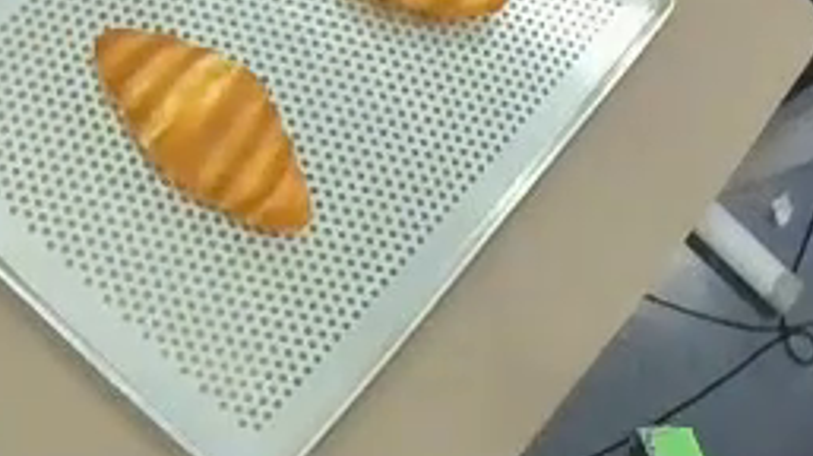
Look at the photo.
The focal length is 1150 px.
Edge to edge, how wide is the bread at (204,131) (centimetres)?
7.1 centimetres.

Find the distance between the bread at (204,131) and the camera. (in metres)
0.586 metres.

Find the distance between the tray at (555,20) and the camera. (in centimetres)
68.9 centimetres.

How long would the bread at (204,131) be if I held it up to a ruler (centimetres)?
13.8 centimetres.

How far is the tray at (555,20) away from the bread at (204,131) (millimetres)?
238 millimetres.

